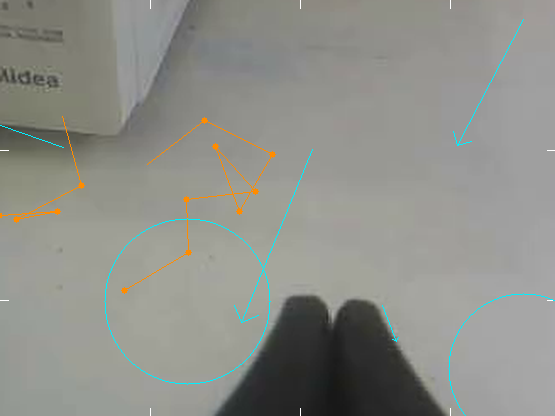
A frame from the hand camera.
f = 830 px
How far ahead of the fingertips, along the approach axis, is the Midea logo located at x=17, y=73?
24cm.
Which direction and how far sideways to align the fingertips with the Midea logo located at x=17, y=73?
Left: 13cm.
